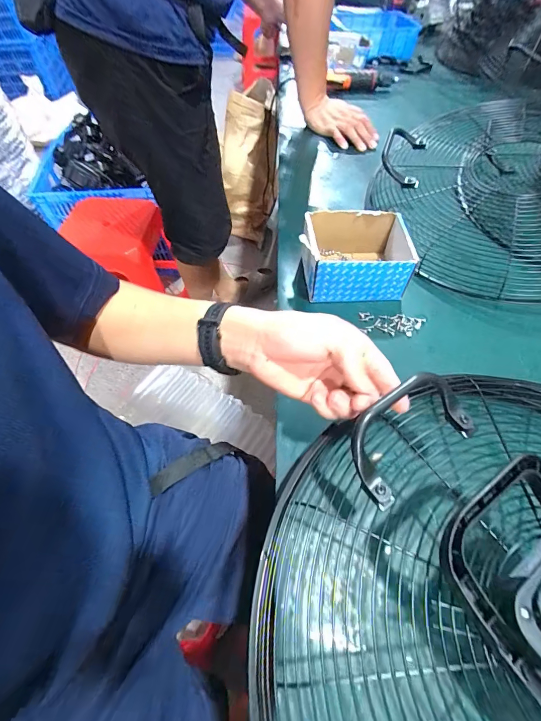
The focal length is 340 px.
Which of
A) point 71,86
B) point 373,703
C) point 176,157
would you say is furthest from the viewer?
point 71,86

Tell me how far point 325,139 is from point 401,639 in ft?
2.65

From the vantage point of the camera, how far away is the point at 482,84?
805 mm

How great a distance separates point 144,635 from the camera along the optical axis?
389 millimetres

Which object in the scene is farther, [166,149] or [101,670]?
[166,149]

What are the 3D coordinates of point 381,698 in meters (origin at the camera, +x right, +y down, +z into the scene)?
(0.085, 0.258, 0.261)

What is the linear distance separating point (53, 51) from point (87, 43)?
6.924 ft

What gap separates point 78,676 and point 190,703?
0.15 m

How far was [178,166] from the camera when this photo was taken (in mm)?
717

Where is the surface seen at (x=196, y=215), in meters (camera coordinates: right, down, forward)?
(-0.175, -0.348, 0.813)

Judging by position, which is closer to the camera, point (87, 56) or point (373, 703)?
point (373, 703)

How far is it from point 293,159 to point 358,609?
0.71 m

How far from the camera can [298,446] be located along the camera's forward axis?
35.9 centimetres

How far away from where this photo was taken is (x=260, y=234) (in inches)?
62.59

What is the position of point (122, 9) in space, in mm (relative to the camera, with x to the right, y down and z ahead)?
(-226, -541, 520)

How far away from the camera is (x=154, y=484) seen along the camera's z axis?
422 millimetres

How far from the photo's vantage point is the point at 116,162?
1.40m

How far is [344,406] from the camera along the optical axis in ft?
0.91

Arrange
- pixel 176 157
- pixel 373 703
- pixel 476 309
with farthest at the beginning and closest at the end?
1. pixel 176 157
2. pixel 476 309
3. pixel 373 703

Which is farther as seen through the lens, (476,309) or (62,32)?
(62,32)

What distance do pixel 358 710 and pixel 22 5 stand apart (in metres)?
1.02

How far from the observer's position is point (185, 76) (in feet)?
1.98

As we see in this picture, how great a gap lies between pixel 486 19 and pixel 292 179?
733 millimetres
